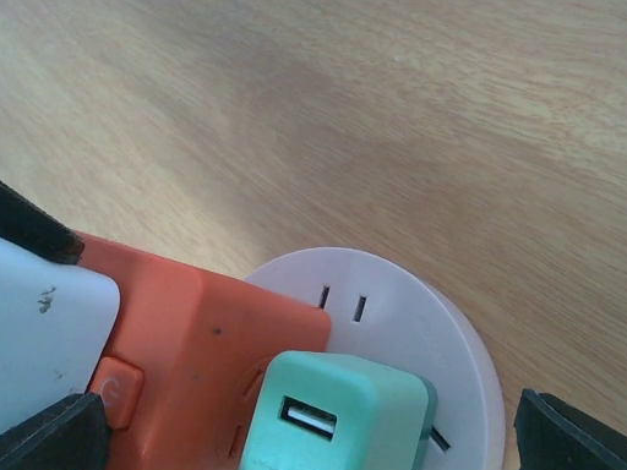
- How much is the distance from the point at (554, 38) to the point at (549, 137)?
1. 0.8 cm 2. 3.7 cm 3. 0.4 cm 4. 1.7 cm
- 2.
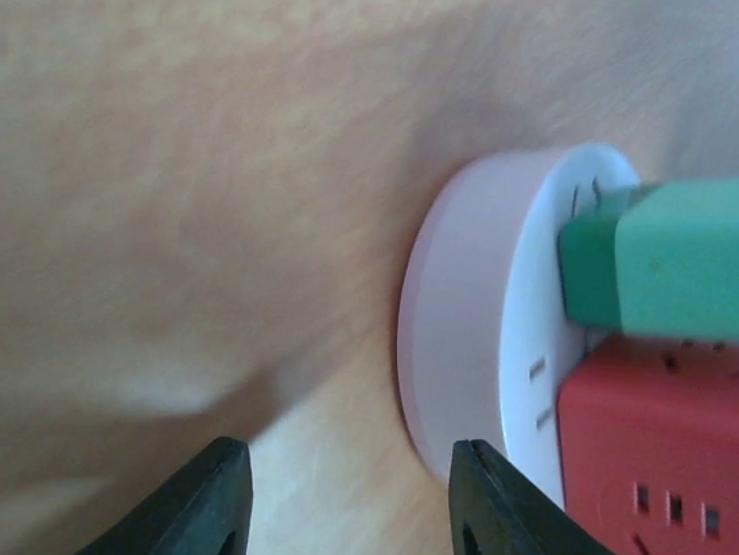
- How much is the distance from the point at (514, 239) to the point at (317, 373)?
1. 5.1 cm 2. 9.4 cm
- 1.
